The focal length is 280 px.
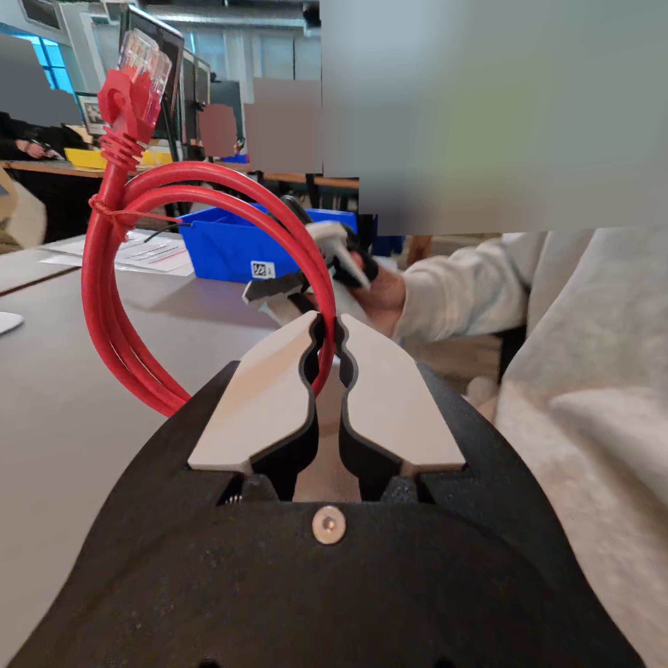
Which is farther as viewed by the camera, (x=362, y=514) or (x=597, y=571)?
(x=597, y=571)

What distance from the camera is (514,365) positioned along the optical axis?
28.3 centimetres

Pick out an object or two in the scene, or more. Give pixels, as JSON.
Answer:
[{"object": "red cable coil", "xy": [97, 296]}]

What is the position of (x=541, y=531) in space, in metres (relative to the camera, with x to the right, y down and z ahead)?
(0.039, 0.037, 0.052)

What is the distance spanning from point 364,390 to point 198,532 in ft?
0.165

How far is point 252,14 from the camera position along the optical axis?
15.813 ft

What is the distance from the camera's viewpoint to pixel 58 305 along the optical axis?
0.394 meters

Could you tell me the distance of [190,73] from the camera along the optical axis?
44.01 inches

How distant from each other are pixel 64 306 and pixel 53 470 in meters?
0.296

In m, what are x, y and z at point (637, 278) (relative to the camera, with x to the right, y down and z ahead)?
(0.212, -0.038, 0.196)

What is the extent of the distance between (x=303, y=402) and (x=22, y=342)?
0.423m

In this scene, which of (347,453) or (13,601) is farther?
(13,601)

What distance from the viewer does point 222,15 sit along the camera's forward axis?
4900mm

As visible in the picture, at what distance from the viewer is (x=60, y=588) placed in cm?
15.0

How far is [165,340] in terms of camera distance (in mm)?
345

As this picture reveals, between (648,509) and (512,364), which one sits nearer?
(648,509)

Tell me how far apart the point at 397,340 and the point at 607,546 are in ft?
0.688

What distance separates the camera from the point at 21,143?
200.6 cm
